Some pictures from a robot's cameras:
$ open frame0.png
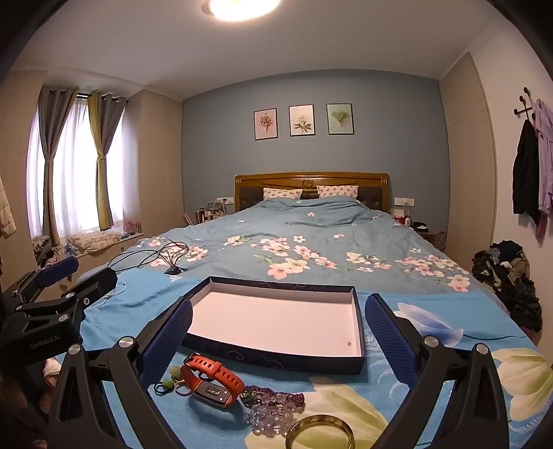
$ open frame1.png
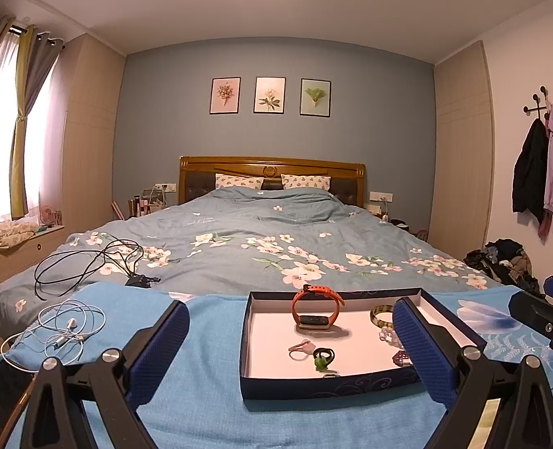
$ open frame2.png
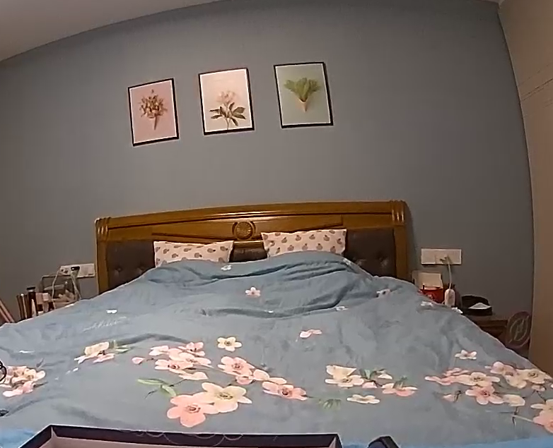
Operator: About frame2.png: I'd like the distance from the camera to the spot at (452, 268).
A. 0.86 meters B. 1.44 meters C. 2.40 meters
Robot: C. 2.40 meters
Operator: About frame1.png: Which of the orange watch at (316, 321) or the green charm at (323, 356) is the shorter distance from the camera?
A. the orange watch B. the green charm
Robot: B. the green charm
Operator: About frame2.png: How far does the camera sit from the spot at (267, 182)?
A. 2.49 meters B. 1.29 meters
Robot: A. 2.49 meters
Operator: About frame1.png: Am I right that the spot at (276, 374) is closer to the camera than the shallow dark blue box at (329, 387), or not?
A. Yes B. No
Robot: B. No
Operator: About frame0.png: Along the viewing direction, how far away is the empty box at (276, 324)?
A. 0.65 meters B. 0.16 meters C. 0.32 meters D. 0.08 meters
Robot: C. 0.32 meters
